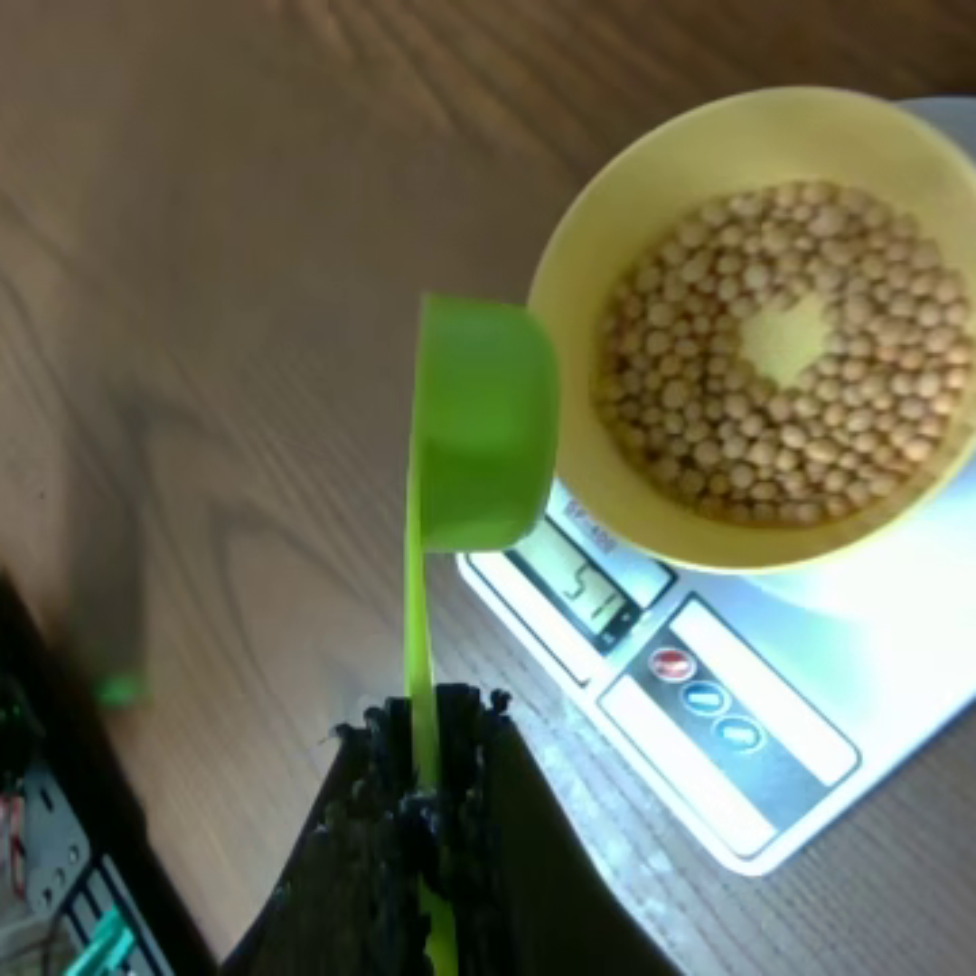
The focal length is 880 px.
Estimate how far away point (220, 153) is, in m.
0.455
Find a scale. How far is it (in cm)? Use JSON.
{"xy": [768, 687], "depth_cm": 26.7}
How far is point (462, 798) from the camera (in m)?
0.081
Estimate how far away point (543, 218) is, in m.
0.343
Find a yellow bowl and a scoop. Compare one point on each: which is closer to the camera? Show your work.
Yellow bowl: at (768, 136), depth ≈ 22.3 cm
Scoop: at (483, 429), depth ≈ 14.3 cm
Depths: 14.3 < 22.3
Closer to the camera: scoop
